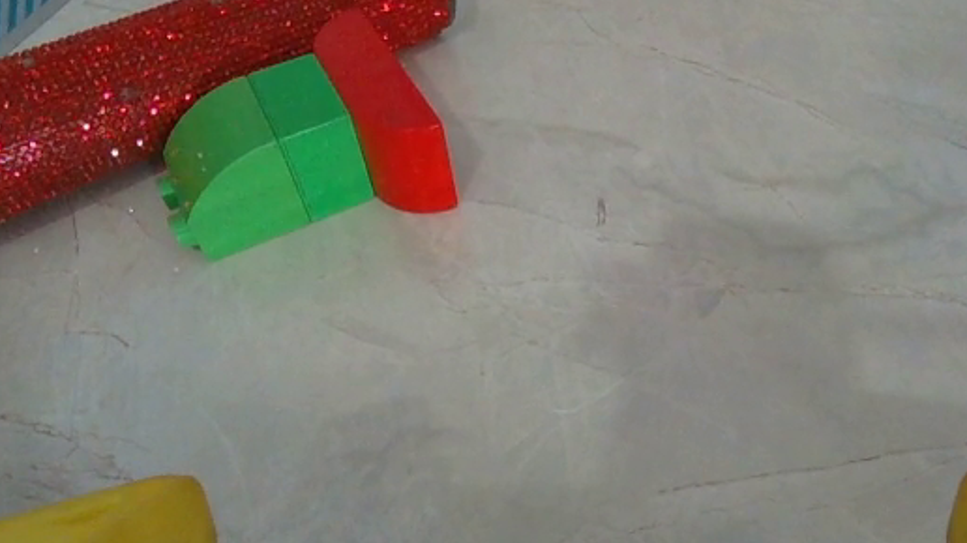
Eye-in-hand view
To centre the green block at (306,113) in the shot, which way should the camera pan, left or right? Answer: Left.
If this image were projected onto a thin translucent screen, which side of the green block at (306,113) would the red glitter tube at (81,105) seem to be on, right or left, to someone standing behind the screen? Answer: Right.
